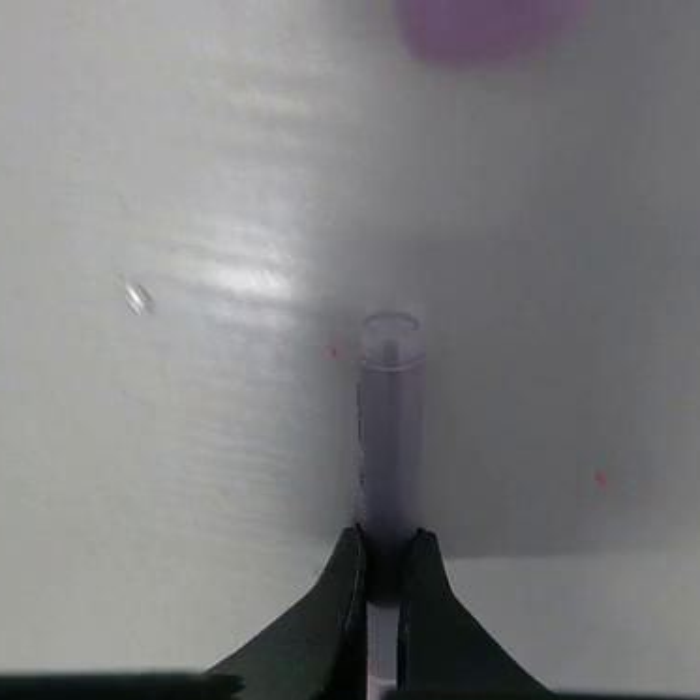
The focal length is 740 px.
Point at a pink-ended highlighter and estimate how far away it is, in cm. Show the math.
Location: (460, 32)
Edges: (404, 32), (560, 32)
Apparent size = 560 - 404 = 156 px
Actual size ≈ 2.1 cm
Depth = focal length * actual size / apparent size = 740 * 2.1 / 156 = 10.0 cm
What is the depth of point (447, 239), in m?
0.116
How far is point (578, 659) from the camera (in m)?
0.170
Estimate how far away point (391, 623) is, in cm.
9.5
